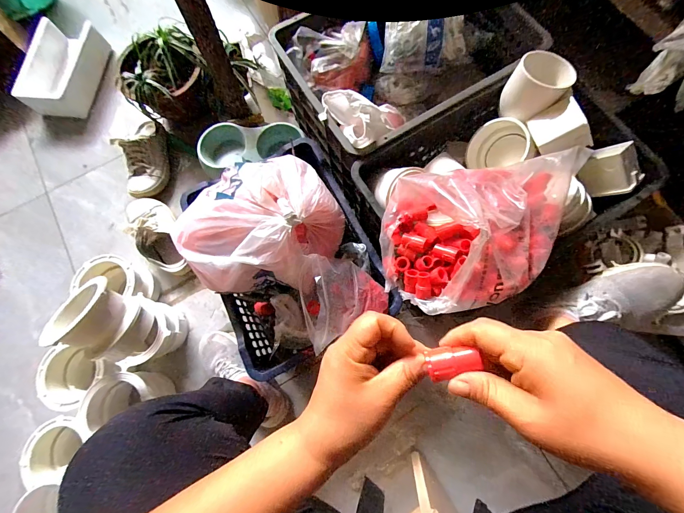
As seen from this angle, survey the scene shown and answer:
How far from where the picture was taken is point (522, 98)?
548mm

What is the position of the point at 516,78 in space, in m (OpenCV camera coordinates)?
(0.321, -0.327, 0.539)

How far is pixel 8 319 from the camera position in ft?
2.60

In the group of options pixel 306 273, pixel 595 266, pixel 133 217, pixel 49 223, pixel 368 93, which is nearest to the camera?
pixel 306 273

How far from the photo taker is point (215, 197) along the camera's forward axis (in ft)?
1.68

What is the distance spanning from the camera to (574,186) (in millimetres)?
506

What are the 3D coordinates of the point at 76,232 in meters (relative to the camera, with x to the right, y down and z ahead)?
(-0.759, -0.068, 0.839)

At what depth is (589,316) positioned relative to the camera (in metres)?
0.48

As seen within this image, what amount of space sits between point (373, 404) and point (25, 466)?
759 mm

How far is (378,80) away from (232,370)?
2.406ft

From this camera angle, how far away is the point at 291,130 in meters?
0.76

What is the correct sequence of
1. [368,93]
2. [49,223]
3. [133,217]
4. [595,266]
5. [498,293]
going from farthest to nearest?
1. [49,223]
2. [133,217]
3. [368,93]
4. [595,266]
5. [498,293]

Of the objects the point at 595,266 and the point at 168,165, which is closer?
the point at 595,266

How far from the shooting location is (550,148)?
0.53 metres

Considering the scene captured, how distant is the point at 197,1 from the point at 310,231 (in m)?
0.53

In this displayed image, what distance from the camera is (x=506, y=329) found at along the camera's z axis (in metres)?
0.20

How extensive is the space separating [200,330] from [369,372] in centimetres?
65.6

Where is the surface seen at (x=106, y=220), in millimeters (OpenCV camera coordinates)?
(-723, -111, 902)

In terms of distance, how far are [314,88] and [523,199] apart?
1.617ft

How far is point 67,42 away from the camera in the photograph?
1.05 m

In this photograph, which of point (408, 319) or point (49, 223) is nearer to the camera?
point (408, 319)

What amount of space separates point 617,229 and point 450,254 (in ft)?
1.30

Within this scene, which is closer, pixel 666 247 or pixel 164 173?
pixel 666 247
